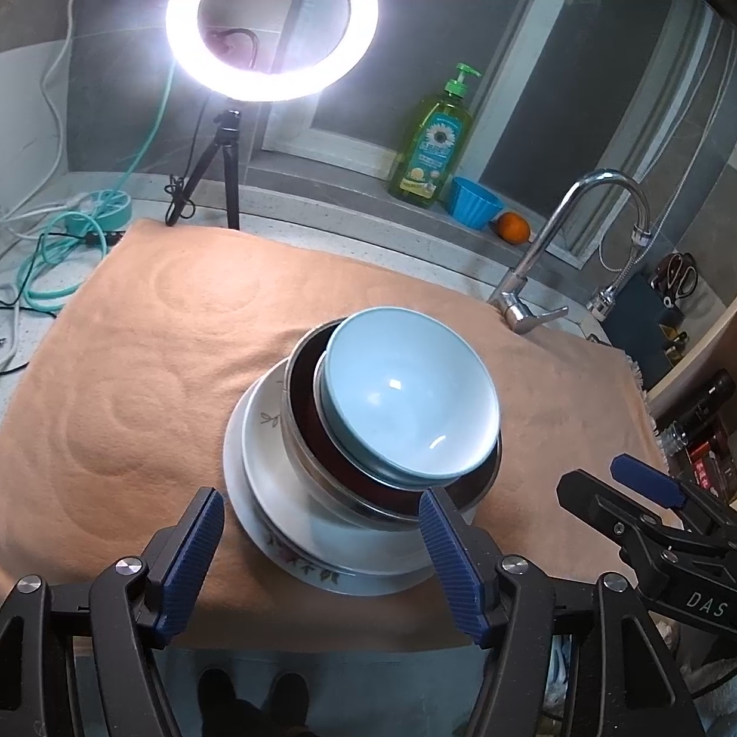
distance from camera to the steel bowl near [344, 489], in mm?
167 mm

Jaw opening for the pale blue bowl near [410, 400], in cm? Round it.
11 cm

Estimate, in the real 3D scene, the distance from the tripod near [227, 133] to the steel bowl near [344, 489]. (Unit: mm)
448 mm

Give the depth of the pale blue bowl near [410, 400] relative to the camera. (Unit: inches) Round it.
9 in

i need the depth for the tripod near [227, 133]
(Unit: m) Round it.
0.37 m

